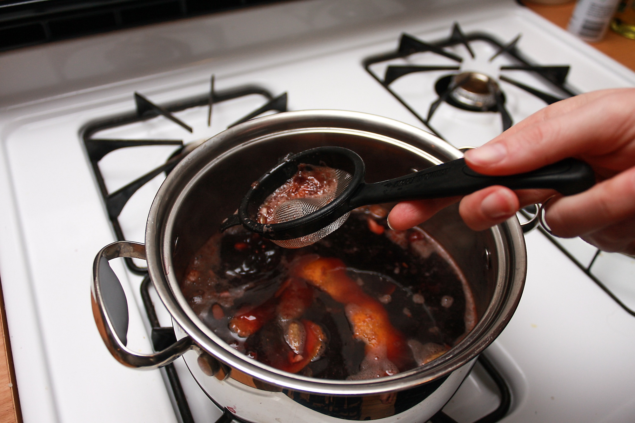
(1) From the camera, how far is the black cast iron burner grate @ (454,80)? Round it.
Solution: The black cast iron burner grate @ (454,80) sits about 51 cm away.
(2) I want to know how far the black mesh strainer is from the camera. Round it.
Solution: Estimated at 31 cm.
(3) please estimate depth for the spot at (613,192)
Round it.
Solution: Close to 25 cm.
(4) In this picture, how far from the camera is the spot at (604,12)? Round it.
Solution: Its depth is about 56 cm.
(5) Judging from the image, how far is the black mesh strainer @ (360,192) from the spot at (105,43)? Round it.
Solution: It comes to 30 cm.
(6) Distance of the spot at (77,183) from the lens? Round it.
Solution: 41 cm from the camera.
